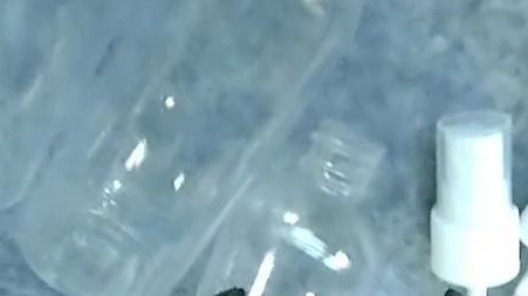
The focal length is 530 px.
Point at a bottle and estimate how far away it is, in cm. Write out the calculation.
Position in the image: (253, 4)
Endpoints: (98, 67), (279, 143)
Size in pixels = √((279 − 98)² + (143 − 67)²) = 196 px
True size ≈ 4.9 cm
Distance = focal length × true size / size in pixels = 530 × 4.9 / 196 = 13.2 cm
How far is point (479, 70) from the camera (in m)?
0.129
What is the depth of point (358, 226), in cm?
14.5
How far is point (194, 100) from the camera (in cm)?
13.4
